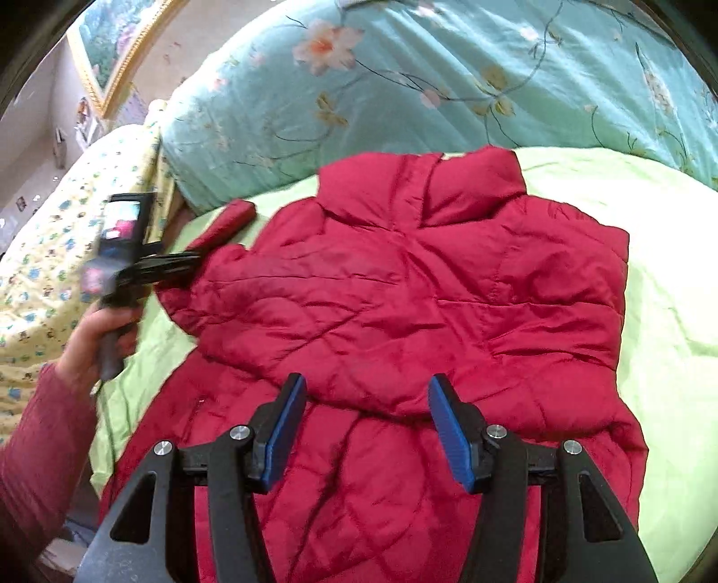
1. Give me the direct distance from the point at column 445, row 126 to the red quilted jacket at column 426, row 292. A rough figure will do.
It's about 29cm.
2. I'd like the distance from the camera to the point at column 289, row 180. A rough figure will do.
It's about 51cm away.
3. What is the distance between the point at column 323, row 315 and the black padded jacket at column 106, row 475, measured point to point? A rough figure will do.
I can't see the black padded jacket here.
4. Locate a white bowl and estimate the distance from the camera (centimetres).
I can't find the white bowl in this picture.
